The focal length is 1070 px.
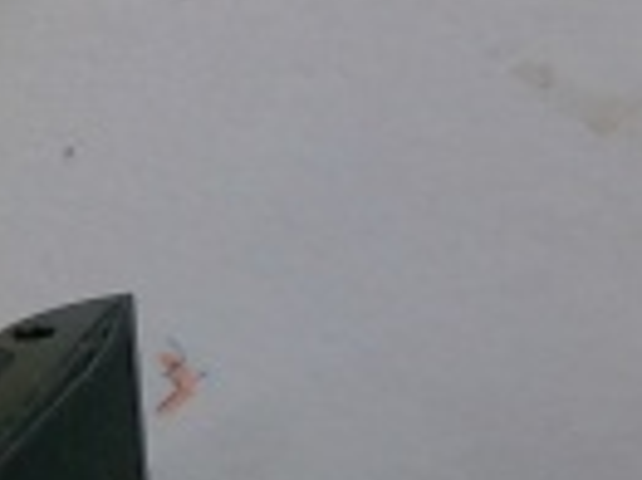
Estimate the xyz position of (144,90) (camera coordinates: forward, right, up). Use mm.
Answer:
(207, -33, 28)

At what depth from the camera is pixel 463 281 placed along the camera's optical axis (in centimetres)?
17.5

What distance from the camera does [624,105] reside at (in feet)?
0.66

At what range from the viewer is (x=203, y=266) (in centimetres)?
17.9

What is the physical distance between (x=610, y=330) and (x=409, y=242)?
0.121 ft

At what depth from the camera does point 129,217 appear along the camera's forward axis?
0.611 ft

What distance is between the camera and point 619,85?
0.20 meters

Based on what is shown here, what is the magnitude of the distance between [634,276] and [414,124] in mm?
51

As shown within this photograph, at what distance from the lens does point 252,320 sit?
17.2 centimetres

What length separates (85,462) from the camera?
0.289 ft

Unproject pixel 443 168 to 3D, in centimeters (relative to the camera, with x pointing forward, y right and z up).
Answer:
(19.2, 2.2, 1.3)

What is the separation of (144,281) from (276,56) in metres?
0.06

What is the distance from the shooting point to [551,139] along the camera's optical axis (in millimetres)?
196

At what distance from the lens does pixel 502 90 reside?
20.4cm

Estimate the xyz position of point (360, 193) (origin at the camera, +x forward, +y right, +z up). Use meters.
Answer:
(0.189, 0.007, 0.008)
